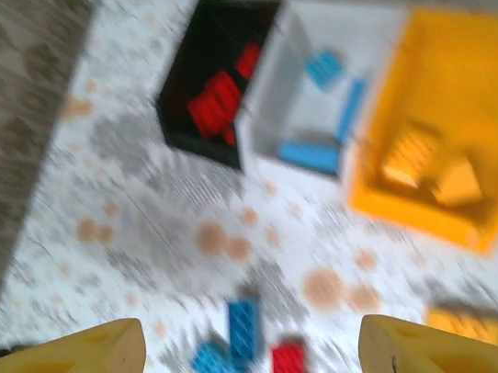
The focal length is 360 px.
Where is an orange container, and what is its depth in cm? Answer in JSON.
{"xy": [461, 82], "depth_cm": 34.6}
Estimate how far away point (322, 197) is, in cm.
35.6
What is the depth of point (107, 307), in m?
0.49
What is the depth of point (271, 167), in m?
0.37
